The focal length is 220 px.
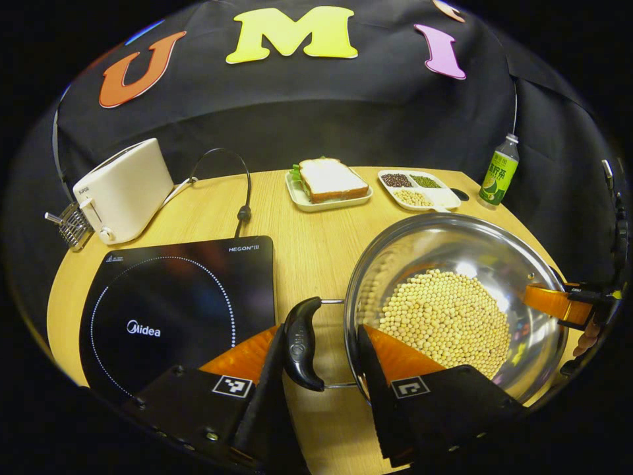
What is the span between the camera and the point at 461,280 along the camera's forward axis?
0.20 meters

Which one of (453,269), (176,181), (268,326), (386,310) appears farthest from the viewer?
(176,181)

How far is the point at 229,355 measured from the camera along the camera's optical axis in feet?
0.30

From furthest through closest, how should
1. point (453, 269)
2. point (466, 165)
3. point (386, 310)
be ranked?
1. point (466, 165)
2. point (453, 269)
3. point (386, 310)

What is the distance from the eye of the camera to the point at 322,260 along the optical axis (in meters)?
0.26

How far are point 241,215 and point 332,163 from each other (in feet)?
0.72

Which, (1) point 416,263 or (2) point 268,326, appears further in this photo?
(1) point 416,263

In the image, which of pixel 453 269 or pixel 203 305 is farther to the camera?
pixel 453 269

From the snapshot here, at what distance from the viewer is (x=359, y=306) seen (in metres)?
0.15

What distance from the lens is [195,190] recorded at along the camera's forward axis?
16.47 inches

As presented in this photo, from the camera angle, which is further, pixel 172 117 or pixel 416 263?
pixel 172 117

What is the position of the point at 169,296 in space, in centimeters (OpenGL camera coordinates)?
(-15.0, -6.6, -16.7)

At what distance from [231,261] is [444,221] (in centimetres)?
23.5

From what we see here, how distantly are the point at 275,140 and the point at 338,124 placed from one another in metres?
0.17

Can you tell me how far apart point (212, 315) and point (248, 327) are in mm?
37

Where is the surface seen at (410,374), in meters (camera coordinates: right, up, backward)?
(0.042, -0.072, -0.070)

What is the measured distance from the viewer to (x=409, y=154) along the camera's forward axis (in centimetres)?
56.2

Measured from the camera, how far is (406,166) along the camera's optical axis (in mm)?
591

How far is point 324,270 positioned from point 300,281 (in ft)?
0.11

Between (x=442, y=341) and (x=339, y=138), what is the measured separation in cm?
56.0

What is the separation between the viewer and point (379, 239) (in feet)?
0.58

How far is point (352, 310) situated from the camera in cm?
13.4

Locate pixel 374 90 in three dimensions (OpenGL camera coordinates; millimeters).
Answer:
(144, 444, -412)
